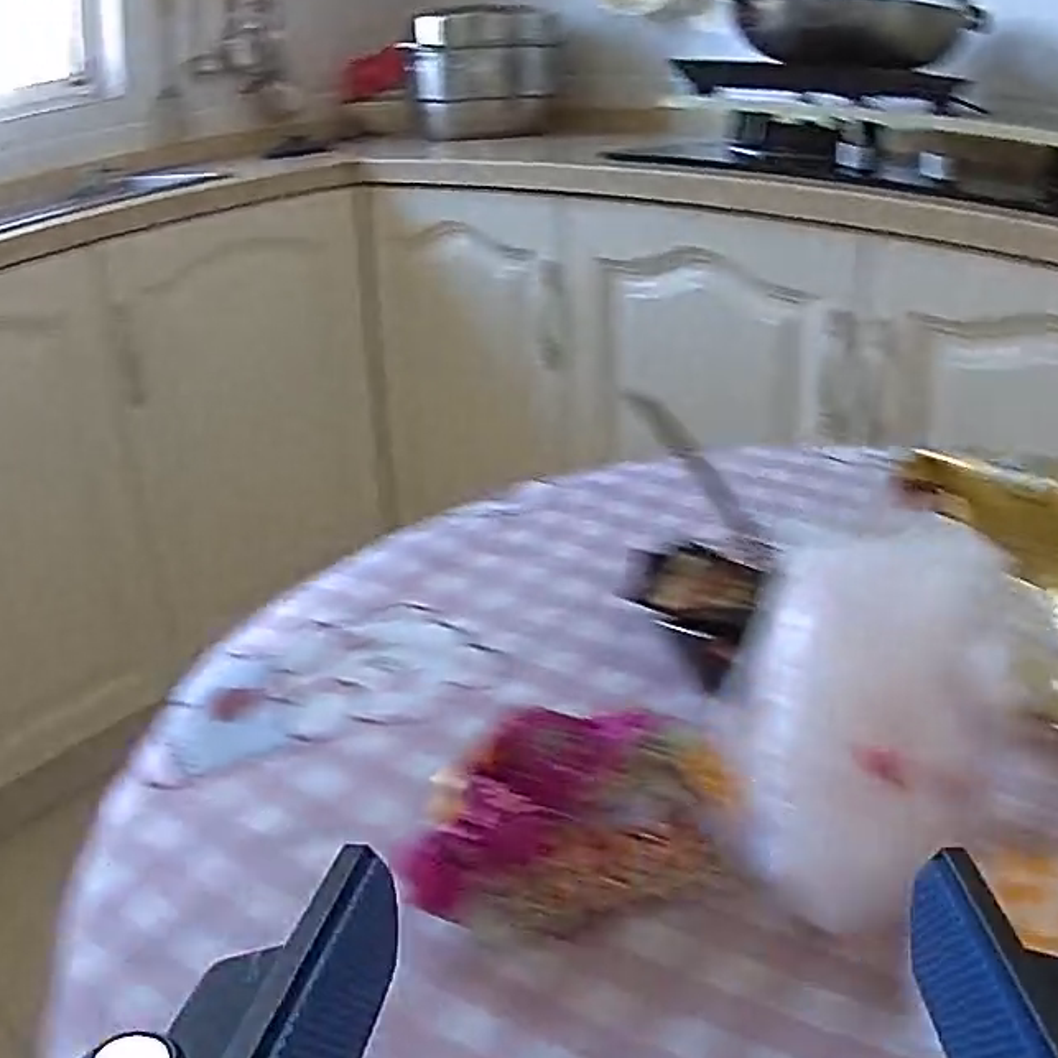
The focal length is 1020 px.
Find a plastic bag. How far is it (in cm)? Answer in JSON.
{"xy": [876, 670], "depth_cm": 24.9}
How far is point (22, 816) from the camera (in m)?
1.228
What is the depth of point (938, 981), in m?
0.107
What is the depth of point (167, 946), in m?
0.242
